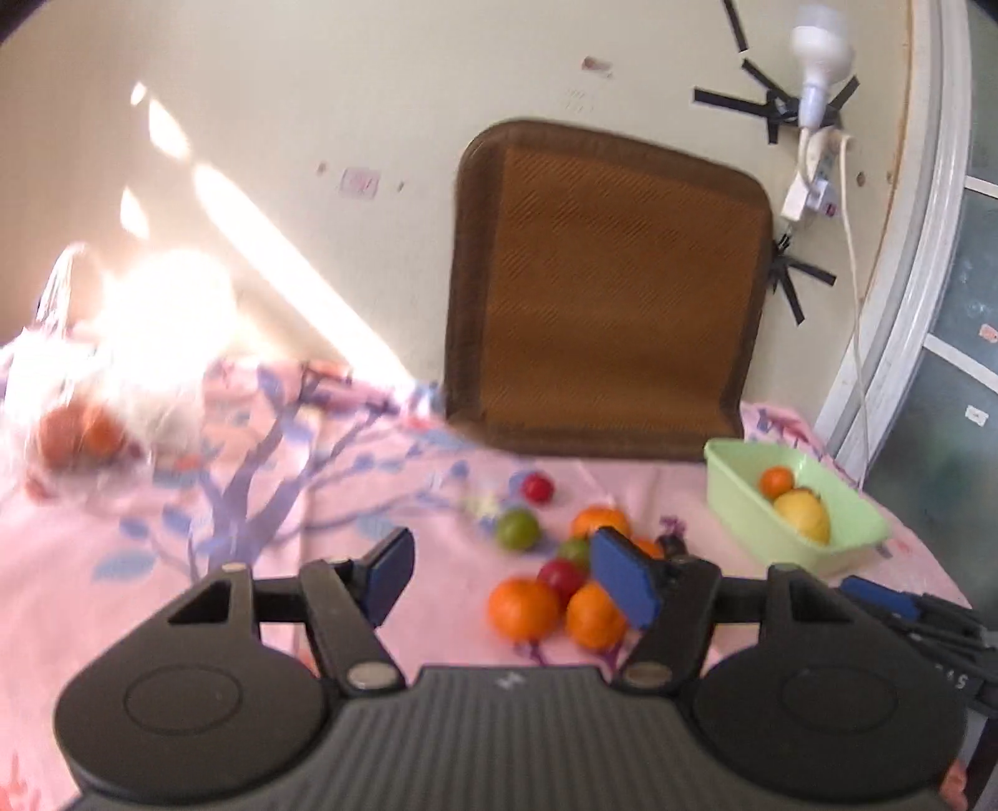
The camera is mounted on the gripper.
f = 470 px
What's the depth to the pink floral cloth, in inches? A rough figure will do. About 10 inches.
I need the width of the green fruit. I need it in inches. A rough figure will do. About 1 inch.
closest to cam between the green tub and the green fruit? The green fruit.
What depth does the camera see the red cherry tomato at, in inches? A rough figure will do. About 10 inches.
